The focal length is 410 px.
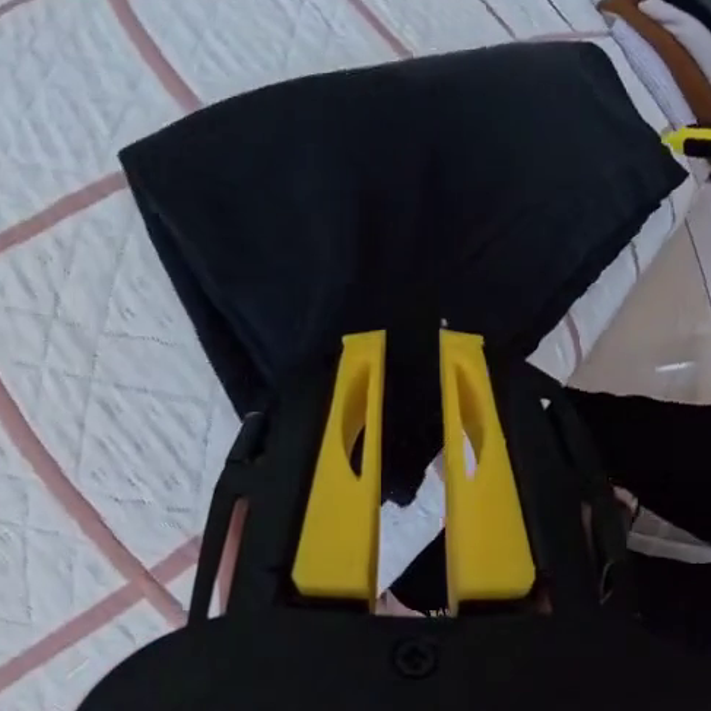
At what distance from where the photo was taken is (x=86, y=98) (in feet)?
0.535

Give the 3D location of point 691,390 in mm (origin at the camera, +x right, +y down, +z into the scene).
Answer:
(1517, 171, 1459)

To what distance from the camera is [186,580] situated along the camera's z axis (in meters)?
0.165

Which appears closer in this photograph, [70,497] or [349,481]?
[349,481]

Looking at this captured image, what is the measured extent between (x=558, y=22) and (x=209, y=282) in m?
0.516

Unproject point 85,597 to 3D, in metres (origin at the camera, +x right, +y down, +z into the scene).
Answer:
(-0.125, 0.109, 0.146)

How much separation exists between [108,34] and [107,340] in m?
0.177

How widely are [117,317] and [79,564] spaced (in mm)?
111

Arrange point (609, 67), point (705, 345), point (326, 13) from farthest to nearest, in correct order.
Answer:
point (705, 345) > point (609, 67) > point (326, 13)

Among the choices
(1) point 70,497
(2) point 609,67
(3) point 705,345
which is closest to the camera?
(1) point 70,497

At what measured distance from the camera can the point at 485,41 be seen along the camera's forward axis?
0.971 ft

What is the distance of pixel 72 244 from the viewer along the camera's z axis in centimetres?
16.0

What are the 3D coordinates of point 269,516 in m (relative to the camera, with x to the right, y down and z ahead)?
(-0.017, 0.030, 0.074)

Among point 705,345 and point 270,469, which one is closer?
point 270,469

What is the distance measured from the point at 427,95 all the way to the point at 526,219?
0.346 feet

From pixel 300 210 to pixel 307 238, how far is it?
0.045ft

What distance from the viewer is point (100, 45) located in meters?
0.165

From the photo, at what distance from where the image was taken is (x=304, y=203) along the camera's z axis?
0.604 ft

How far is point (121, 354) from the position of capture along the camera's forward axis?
16.6 cm

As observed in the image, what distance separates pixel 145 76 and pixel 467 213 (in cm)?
20.3

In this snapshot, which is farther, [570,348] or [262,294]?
[570,348]

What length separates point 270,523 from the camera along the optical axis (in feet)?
0.240

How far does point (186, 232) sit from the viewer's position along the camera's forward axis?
16.5 cm
